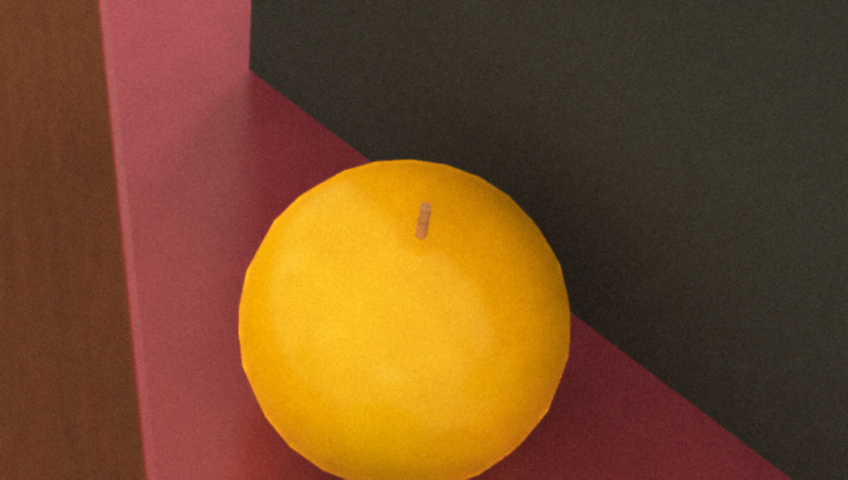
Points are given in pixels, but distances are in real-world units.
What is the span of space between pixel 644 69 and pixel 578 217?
0.059 metres

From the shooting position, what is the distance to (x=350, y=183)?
37.3 cm

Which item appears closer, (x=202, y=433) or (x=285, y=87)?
(x=202, y=433)

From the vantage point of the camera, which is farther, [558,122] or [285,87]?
[285,87]

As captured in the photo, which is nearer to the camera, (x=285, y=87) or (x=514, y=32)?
(x=514, y=32)

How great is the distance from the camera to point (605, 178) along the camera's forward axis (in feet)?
1.293

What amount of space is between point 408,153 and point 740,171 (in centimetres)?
11.3

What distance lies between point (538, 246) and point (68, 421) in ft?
3.659

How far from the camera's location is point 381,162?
385 mm

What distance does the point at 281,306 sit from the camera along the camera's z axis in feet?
1.181

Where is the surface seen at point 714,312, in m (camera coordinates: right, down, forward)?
(0.070, 0.017, 0.396)

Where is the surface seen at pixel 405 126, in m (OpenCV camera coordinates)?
(-0.005, -0.030, 0.439)

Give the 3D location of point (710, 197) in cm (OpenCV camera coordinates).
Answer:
(6.5, -1.0, 37.2)

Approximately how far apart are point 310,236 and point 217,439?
2.74 inches

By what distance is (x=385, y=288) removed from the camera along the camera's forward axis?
1.155 ft

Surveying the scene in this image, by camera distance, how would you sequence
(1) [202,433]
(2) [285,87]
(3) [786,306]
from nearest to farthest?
(3) [786,306]
(1) [202,433]
(2) [285,87]

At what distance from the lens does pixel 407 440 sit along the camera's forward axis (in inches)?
14.05

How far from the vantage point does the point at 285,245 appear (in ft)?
1.204

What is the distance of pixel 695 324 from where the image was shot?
40.4cm

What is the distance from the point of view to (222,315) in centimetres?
42.6

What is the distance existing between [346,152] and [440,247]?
0.111 meters

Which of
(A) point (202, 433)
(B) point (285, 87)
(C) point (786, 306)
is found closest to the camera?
(C) point (786, 306)

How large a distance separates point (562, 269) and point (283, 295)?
9.6 centimetres
